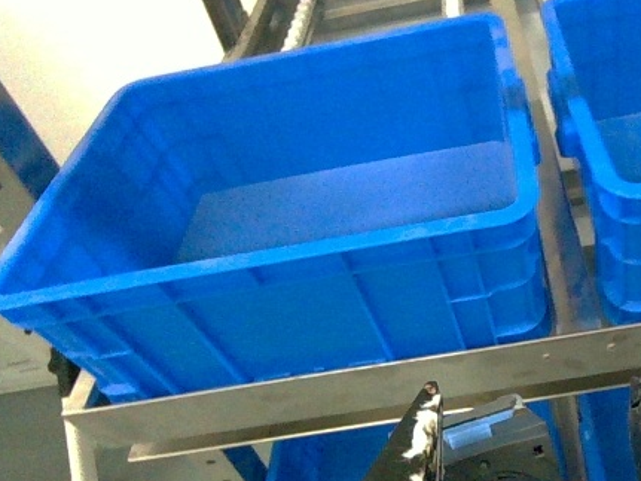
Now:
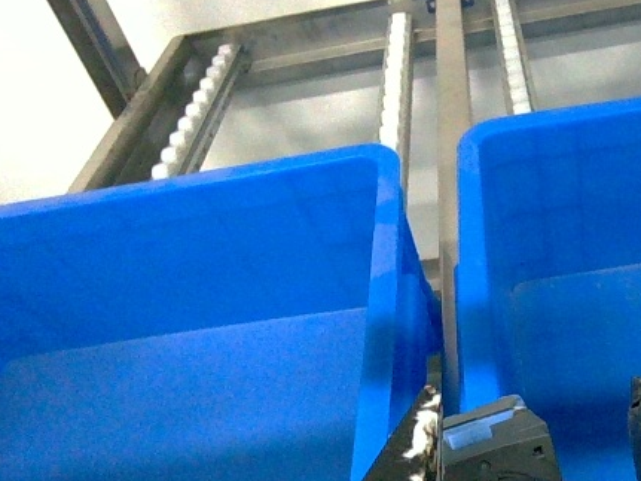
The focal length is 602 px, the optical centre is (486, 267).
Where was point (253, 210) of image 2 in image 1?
[399, 62]
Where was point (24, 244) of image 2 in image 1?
[239, 92]
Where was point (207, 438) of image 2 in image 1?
[363, 226]
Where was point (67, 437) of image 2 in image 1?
[260, 234]
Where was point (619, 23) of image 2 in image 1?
out of view
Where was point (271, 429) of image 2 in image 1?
[408, 218]
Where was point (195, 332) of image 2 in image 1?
[339, 170]
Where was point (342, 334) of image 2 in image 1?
[449, 163]
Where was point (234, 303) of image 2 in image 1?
[371, 143]
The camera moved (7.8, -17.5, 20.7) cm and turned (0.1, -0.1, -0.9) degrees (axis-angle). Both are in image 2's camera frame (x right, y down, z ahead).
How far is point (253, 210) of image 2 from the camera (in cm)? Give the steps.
Match in image 1: (399, 62)
Lens distortion: small
Corrected for the turn = (399, 62) rotated by (-0.1, 0.1, 0.9) degrees = (403, 62)
Shift in x = 403 − 253 = 150 px
Pixels from centre = 403 − 486 = -83 px
Depth = (focal length × move right − pixels from centre × move ahead) / shift = (602 × 7.8 − (-83) × 20.7) / 150 = (4695.6 − (-1718.1)) / 150 = 6413.7 / 150 = 42.8 cm
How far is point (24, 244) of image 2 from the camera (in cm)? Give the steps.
Match in image 1: (239, 92)
Lens distortion: small
Corrected for the turn = (239, 92) rotated by (-0.1, 0.1, 0.9) degrees = (243, 89)
Shift in x = 243 − 24 = 219 px
Pixels from centre = 243 − 486 = -243 px
Depth = (focal length × move right − pixels from centre × move ahead) / shift = (602 × 7.8 − (-243) × 20.7) / 219 = (4695.6 − (-5030.1)) / 219 = 9725.7 / 219 = 44.4 cm
